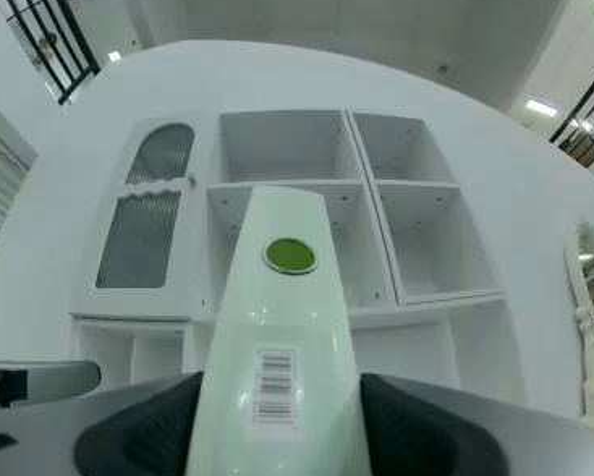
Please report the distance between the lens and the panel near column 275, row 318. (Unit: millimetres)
About 96 millimetres.
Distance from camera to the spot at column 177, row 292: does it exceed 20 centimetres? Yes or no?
Yes.
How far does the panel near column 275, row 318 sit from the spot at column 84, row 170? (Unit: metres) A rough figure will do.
About 1.44 metres.
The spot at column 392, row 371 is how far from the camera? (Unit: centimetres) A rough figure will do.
About 62 centimetres.
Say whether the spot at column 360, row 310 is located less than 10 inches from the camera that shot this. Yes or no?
No.
